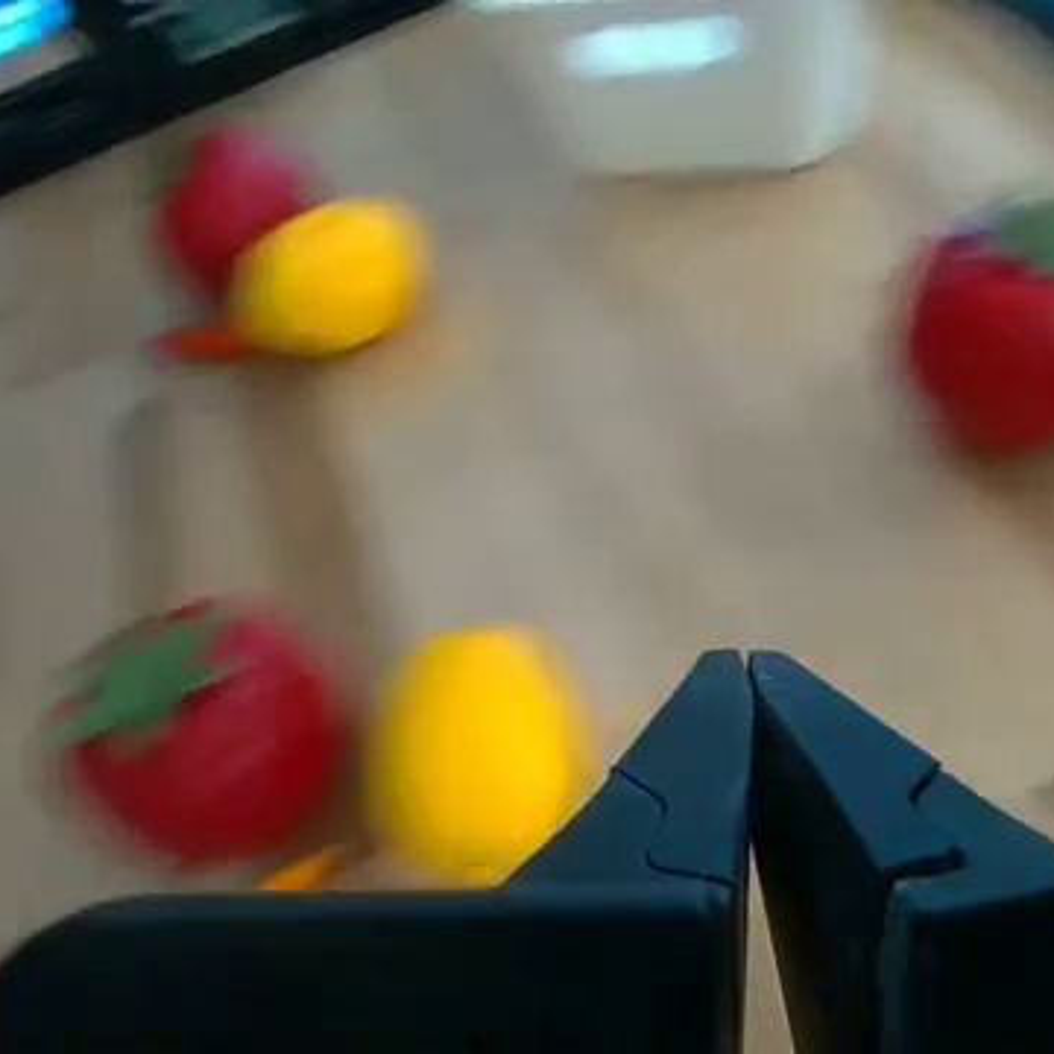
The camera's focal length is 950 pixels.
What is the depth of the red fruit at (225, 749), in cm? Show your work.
True span ≈ 6.6 cm
Endpoints: (114, 638), (302, 826)
Apparent span = √((302 - 114)² + (826 - 638)²) = 266 px
Depth = focal length · true span / apparent span = 950 · 6.6 / 266 = 23.6 cm
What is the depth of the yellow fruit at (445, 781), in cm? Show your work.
True span ≈ 5.7 cm
Endpoints: (385, 842), (557, 670)
Apparent span = √((557 - 385)² + (842 - 670)²) = 243 px
Depth = focal length · true span / apparent span = 950 · 5.7 / 243 = 22.3 cm
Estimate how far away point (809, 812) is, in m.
0.075
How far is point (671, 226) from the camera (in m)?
0.377
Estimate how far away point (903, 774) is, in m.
0.074
